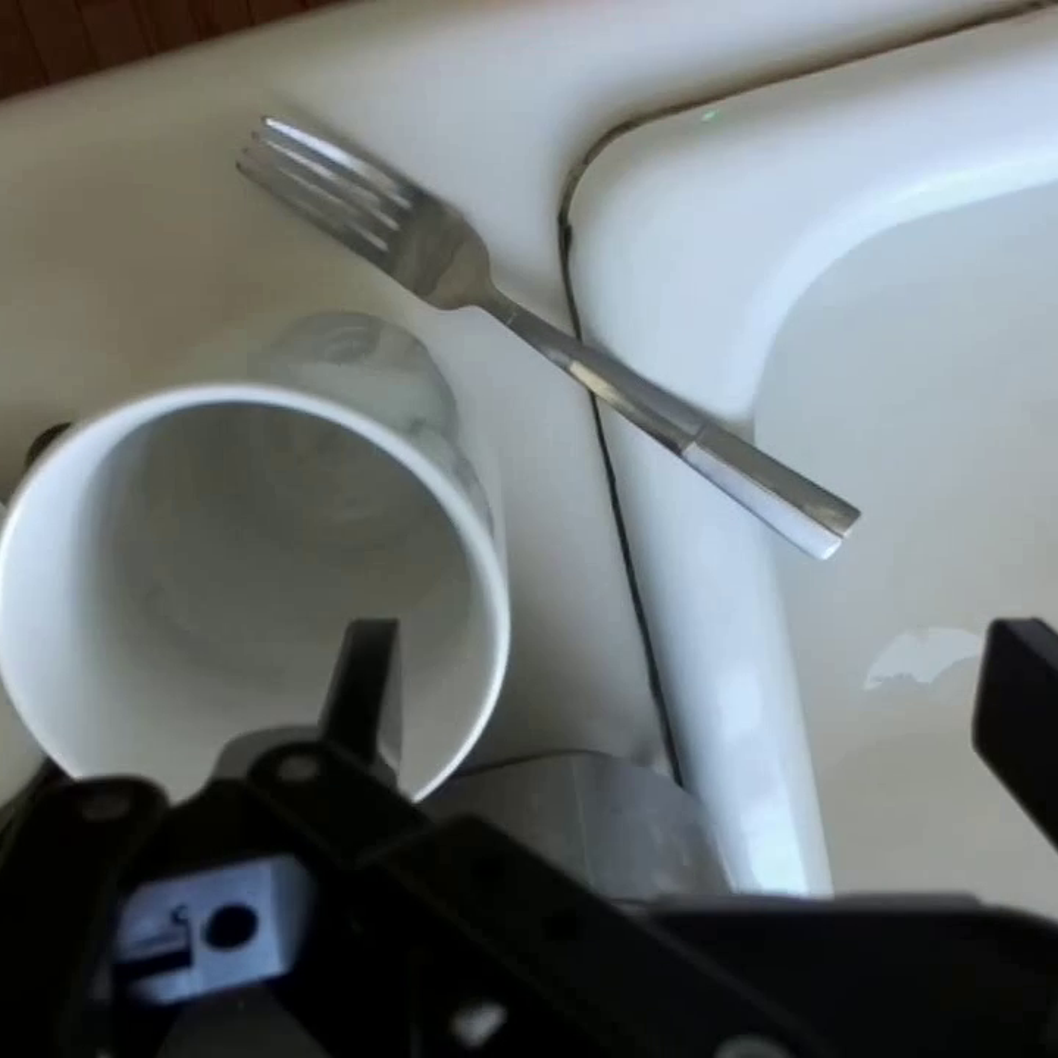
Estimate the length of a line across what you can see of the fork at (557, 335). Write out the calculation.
Actual span ≈ 20.4 cm
Endpoints: (255, 129), (846, 532)
Span in pixels = √((846 - 255)² + (532 - 129)²) = 715 px
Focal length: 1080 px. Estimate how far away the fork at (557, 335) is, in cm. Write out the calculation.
Distance from the camera = focal length × actual span / span in pixels = 1080 × 20.4 / 715 = 30.8 cm
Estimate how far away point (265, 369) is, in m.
0.20
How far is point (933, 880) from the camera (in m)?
0.61
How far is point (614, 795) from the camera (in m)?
0.30
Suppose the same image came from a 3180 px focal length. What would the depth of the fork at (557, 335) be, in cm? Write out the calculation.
Distance from the camera = focal length × actual span / span in pixels = 3180 × 20.4 / 715 = 90.7 cm
